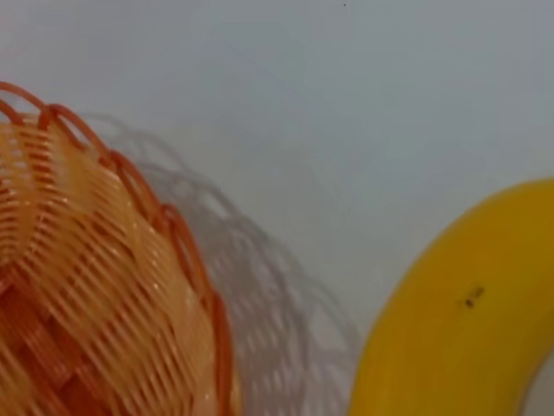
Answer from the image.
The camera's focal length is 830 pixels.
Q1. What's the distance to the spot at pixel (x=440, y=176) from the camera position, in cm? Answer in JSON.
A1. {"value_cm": 24.5}

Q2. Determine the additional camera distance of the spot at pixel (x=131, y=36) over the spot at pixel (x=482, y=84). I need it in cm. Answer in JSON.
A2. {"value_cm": 6.3}

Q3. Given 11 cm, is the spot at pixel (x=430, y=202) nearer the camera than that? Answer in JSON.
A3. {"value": false}

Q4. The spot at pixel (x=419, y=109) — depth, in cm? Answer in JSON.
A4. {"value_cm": 25.8}

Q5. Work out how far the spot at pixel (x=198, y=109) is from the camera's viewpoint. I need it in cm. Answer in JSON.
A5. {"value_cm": 28.9}

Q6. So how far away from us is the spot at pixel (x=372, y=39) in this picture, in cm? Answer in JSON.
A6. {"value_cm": 27.6}

